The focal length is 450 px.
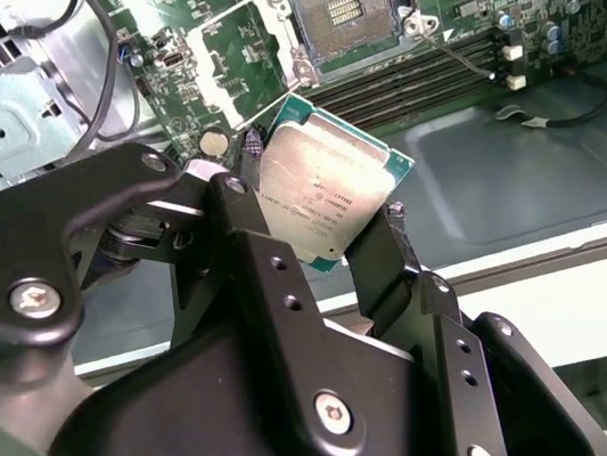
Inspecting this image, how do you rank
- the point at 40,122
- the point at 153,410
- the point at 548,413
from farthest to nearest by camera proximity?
the point at 40,122
the point at 548,413
the point at 153,410

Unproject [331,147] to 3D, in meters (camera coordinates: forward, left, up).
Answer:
(0.141, -0.009, 0.025)

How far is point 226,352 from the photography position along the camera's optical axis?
0.073 m

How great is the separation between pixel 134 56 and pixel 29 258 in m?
0.253

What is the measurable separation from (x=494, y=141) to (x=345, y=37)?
4.43 inches

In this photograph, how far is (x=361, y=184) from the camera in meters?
0.147

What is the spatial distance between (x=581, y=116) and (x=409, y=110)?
0.329 ft

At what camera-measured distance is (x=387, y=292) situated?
0.446 feet

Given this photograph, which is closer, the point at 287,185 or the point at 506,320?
the point at 506,320

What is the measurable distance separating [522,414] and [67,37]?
32.2cm

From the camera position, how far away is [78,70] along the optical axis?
11.76 inches

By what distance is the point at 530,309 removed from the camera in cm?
21.3

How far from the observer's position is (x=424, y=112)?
0.311m

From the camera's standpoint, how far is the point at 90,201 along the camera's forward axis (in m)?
0.083

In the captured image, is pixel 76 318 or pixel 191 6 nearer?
pixel 76 318

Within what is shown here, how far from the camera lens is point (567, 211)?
215 millimetres

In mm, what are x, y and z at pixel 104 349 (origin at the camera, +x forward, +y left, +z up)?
(244, 109, -67)

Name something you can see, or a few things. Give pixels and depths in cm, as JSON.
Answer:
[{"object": "cpu", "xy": [328, 196], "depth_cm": 14.9}]
